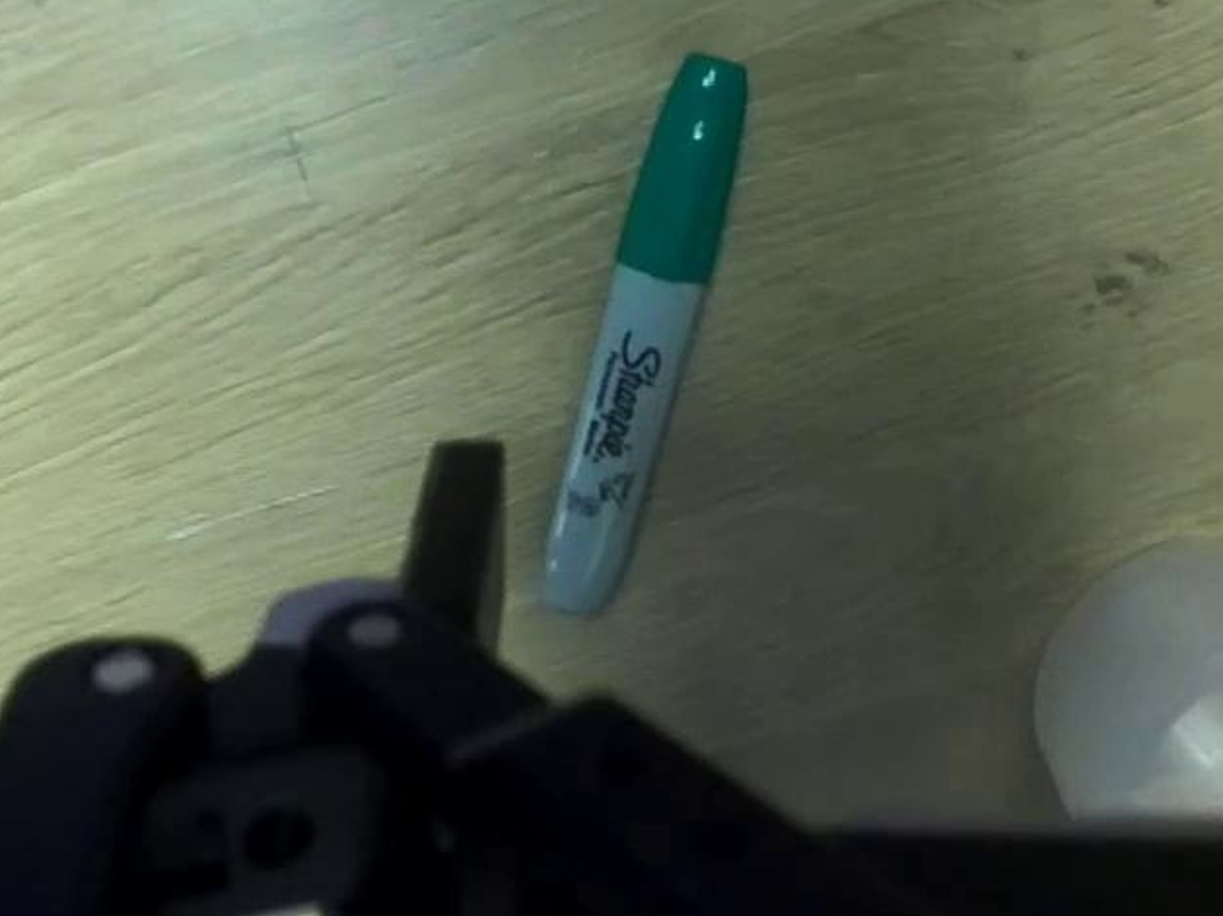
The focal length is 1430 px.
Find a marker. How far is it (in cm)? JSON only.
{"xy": [685, 172], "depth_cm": 33.2}
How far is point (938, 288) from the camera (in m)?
0.36
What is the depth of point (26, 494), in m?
0.36
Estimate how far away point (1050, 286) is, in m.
0.37
